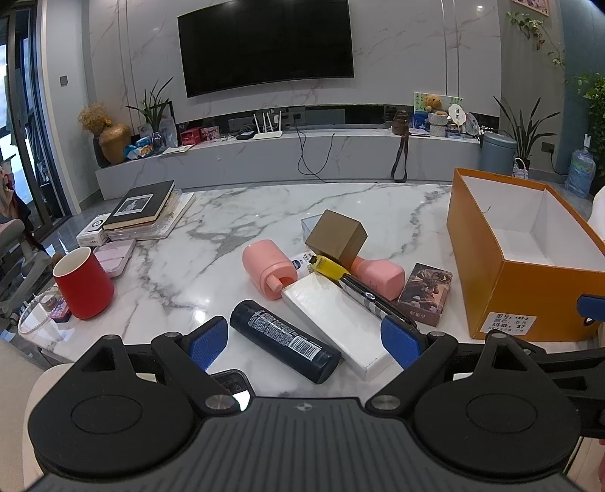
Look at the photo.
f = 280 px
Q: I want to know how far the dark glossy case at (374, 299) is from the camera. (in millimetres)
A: 286mm or so.
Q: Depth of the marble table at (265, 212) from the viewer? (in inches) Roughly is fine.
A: It's 24in away.
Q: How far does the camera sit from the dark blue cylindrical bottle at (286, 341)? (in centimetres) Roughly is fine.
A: Estimated at 28cm.
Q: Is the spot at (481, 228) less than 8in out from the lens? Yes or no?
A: No.
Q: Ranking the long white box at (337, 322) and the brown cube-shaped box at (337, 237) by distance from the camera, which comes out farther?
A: The brown cube-shaped box is further.
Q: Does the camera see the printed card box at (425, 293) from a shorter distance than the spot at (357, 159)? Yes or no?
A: Yes.
